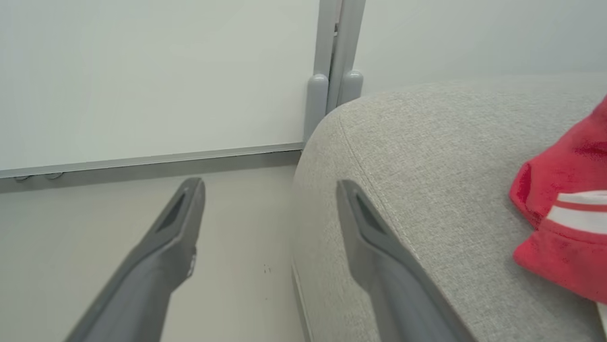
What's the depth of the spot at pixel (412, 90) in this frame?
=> 14.7 inches
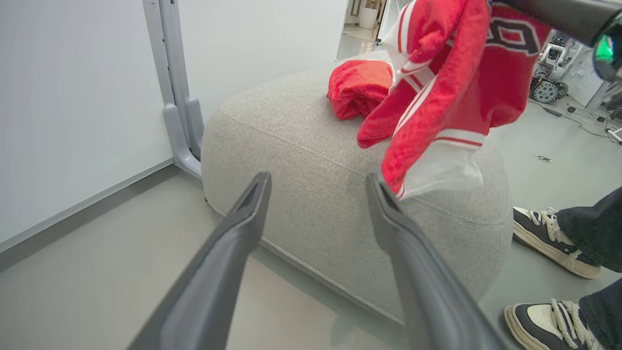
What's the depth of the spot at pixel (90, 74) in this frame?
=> 17.3 inches
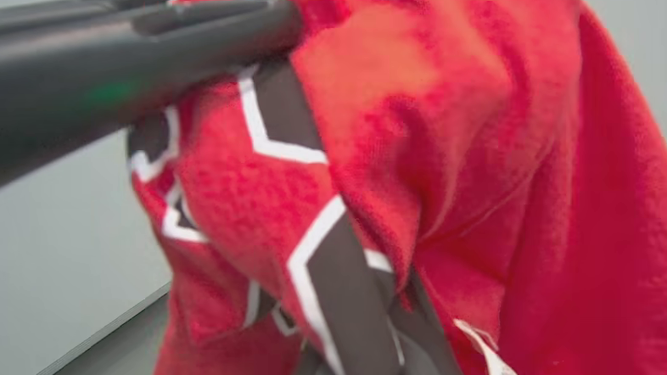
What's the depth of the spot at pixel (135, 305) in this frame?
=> 28.0 inches
